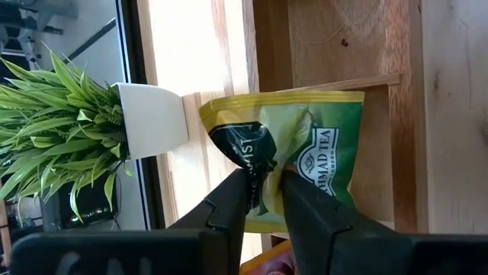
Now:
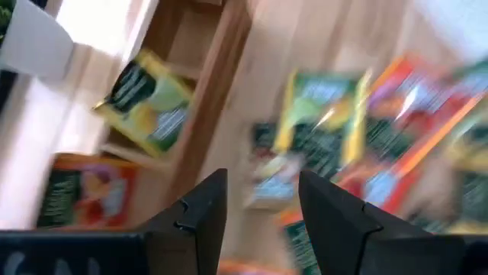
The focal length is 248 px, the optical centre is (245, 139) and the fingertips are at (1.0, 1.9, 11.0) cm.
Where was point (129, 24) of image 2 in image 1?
[223, 45]
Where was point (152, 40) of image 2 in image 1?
[267, 58]
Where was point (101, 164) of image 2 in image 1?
[276, 256]
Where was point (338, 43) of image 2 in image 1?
out of view
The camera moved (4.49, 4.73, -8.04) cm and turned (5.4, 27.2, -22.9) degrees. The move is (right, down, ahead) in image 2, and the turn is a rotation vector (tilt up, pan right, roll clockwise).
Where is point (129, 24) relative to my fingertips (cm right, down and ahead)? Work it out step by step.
Match in image 1: (223, 45)
Lens distortion: small, but the point shifts too little to triangulate reliably
Estimated depth ≈ 27.9 cm
Right of the camera ≈ -13.3 cm
Down from the camera ≈ -13.2 cm
Offset = (right, down, depth) - fingertips = (-13.3, -13.2, 27.9) - (1.0, 1.9, 11.0) = (-14.3, -15.1, 16.9) cm
Between the fingers? no
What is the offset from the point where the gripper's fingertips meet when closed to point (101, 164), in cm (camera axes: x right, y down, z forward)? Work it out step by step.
Match in image 1: (276, 256)
Lens distortion: small
With the camera's turn undone = (276, 256) rotated by (-5.4, -27.2, 22.9) degrees = (92, 278)
Parallax in y = 278 - 164 = 114 px
Pixels from centre = 278 - 139 = 139 px
Depth = (focal length · move down - pixels from centre · move ahead) / parallax = (248 · 4.73 - 139 · (-8.04)) / 114 = (1173.04 - (-1117.56)) / 114 = 2290.6 / 114 = 20.1 cm
Right of the camera ≈ -11.9 cm
Down from the camera ≈ 2.0 cm
Offset = (right, down, depth) - fingertips = (-11.9, 2.0, 20.1) - (1.0, 1.9, 11.0) = (-12.9, 0.1, 9.1) cm
Between the fingers? no
